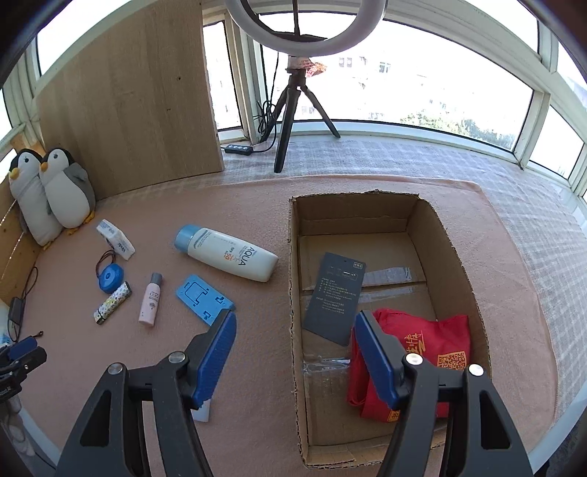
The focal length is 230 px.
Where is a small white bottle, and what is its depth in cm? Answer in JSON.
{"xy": [225, 252], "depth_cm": 25.6}
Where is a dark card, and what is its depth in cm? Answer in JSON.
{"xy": [331, 310], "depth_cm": 22.7}
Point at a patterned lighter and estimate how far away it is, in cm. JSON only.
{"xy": [123, 292], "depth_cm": 24.7}
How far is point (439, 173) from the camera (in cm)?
38.2
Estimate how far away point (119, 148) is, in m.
0.339
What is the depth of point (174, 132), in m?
0.340
